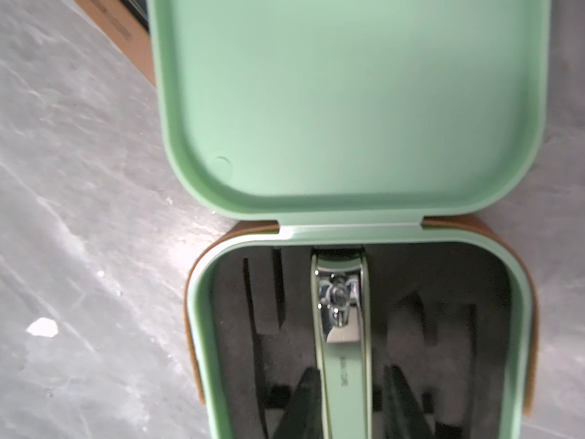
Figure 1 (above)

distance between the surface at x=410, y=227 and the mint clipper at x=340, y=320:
37 millimetres
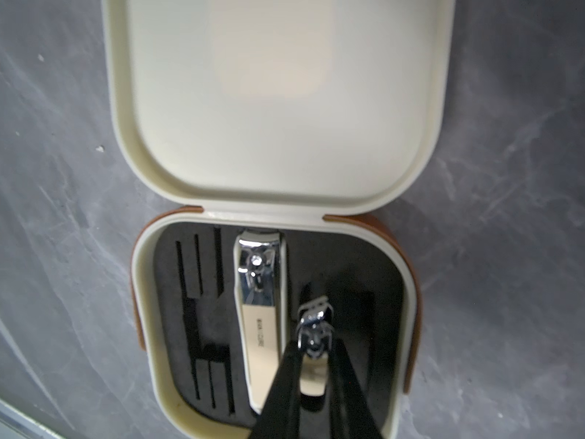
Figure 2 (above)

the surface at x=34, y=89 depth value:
104 millimetres
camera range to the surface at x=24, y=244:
128 millimetres
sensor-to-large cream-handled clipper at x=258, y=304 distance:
95 millimetres
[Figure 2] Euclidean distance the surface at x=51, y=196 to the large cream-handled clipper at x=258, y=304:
108 millimetres
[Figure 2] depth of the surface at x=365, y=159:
89 millimetres
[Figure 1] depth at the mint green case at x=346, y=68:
87 millimetres
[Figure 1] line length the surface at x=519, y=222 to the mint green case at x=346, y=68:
76 millimetres
